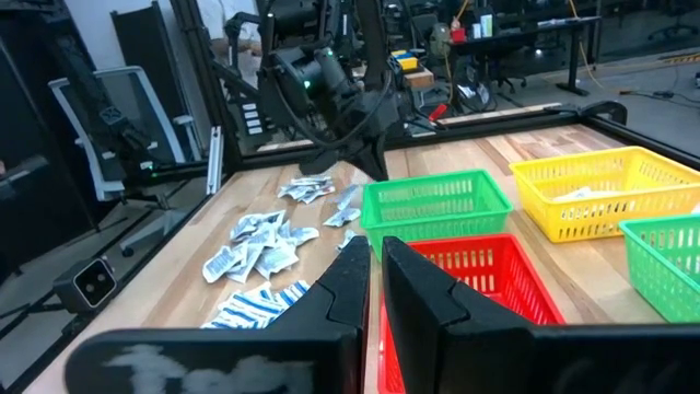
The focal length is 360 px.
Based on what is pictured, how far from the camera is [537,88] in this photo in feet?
13.328

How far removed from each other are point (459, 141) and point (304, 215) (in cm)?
37.4

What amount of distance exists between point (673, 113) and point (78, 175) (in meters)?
4.753

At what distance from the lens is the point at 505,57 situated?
13.611ft

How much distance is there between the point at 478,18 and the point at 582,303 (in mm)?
3633

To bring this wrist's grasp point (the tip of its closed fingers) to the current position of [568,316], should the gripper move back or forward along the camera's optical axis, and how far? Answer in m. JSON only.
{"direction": "forward", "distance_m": 0.175}

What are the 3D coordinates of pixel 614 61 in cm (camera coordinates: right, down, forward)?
(347.5, -177.2, 458.2)

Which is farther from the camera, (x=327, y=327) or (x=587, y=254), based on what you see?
(x=587, y=254)

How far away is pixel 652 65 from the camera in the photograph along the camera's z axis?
418.2cm

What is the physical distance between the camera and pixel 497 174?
55.2cm

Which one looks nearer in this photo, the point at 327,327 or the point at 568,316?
the point at 327,327

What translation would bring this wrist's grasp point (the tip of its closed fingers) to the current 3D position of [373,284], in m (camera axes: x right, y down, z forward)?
(0.015, 0.070, 0.254)

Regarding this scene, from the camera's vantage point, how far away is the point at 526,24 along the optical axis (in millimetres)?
3415

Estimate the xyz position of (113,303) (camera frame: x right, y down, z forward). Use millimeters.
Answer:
(-273, 123, 408)

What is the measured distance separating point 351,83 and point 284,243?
22.1 cm

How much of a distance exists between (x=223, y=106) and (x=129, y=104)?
141.1cm

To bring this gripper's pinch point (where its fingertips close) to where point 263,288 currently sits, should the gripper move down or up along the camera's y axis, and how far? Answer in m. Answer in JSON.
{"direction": "down", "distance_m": 0.075}

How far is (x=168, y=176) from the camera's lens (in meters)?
0.823

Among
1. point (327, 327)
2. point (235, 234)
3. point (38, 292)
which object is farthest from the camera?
point (38, 292)

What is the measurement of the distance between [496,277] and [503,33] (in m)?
3.701

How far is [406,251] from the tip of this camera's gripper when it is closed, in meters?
0.016

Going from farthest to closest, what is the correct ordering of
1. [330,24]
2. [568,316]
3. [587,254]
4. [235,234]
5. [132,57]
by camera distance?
[132,57] → [235,234] → [330,24] → [587,254] → [568,316]

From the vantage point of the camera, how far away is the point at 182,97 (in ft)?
8.691

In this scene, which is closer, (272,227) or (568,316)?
(568,316)

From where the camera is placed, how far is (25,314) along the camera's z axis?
1.839 meters

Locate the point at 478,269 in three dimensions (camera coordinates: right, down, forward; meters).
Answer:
(0.116, 0.064, 0.314)

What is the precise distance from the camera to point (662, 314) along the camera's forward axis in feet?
0.881
